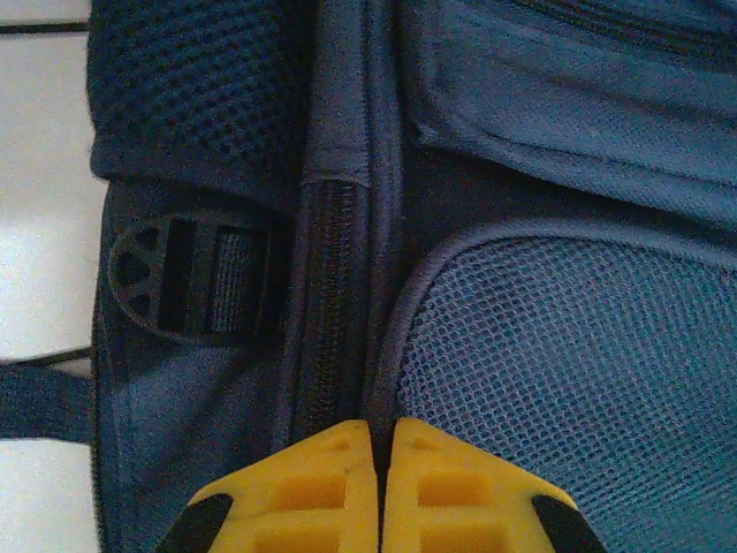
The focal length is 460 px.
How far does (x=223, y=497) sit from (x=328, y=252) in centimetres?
5.0

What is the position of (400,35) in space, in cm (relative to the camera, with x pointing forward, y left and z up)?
(10.3, -0.8, 5.5)

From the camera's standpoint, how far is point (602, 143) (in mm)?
105

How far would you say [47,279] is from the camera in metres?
0.14

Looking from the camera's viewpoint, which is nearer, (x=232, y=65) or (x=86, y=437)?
(x=232, y=65)

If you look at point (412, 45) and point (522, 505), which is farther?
point (412, 45)

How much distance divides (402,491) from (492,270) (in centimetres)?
5.1

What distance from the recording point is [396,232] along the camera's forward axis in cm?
9.8

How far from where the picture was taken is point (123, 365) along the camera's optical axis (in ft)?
0.35

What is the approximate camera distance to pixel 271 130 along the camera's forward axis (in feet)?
0.34

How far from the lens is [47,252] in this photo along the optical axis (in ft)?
0.47

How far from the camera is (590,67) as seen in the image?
0.355 ft

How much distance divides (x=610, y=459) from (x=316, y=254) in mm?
81

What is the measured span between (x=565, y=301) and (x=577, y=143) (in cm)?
3.7

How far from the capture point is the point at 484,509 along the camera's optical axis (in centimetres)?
6.1

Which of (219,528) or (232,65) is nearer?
(219,528)

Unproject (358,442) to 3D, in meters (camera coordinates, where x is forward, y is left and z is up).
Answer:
(0.080, 0.001, -0.029)
